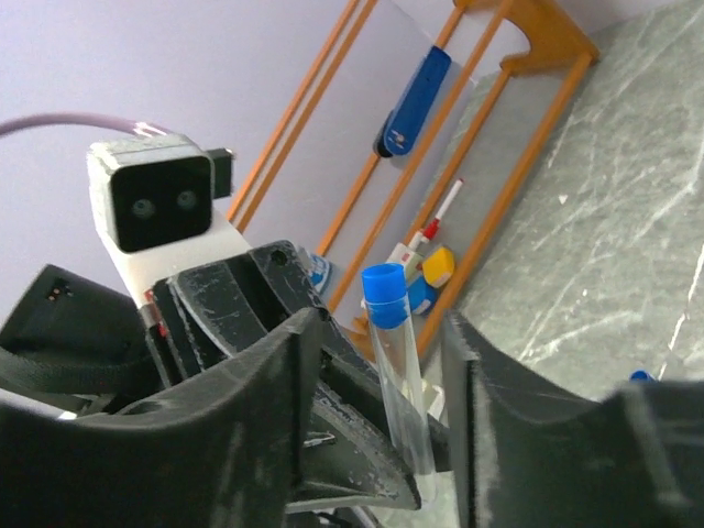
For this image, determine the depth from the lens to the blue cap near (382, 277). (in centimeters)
13.5 cm.
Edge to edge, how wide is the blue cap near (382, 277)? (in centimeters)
roughly 1.2 cm
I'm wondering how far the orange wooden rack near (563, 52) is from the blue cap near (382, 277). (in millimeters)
Around 614 mm.
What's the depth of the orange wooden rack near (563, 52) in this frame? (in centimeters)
Somewhere near 63.1 cm.
